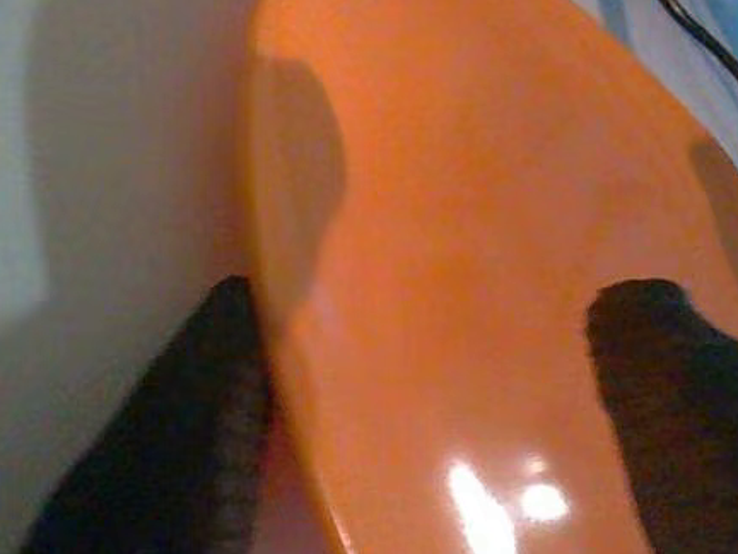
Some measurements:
[INFO] the spot at (x=52, y=339) z-depth: 9.0 cm
[INFO] the spot at (x=313, y=84) to the spot at (x=52, y=339) straight line: 6.2 cm
[INFO] camera range to the spot at (x=173, y=4): 12.0 cm
[INFO] farther of the spot at (x=159, y=412) and the spot at (x=313, y=84): the spot at (x=313, y=84)
[INFO] the spot at (x=527, y=459) depth beyond the spot at (x=35, y=347): 4.7 cm
[INFO] measured depth of the spot at (x=50, y=165): 9.8 cm
